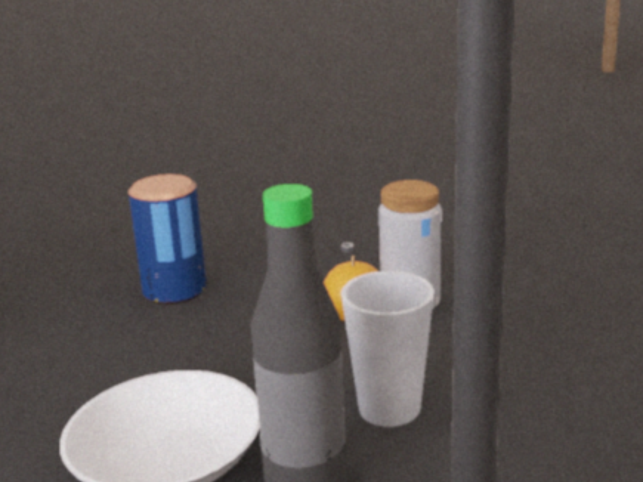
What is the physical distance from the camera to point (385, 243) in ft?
2.763

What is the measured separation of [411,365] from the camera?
0.676 meters

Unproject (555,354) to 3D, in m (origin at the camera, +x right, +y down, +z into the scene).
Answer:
(0.217, 0.106, 0.782)

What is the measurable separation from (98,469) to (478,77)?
1.418 feet

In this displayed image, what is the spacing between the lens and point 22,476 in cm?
67.8

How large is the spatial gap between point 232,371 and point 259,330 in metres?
0.230

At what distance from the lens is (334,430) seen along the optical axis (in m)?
0.602

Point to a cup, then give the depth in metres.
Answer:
(388,343), 0.659 metres

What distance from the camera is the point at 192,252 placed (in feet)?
2.956

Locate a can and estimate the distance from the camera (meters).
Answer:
(167,238), 0.881 meters

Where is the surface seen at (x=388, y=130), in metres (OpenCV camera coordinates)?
(0.113, -0.187, 1.444)

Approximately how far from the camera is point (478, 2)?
38.1cm

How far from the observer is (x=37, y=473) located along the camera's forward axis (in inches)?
26.76

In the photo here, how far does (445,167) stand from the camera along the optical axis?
126.2 centimetres
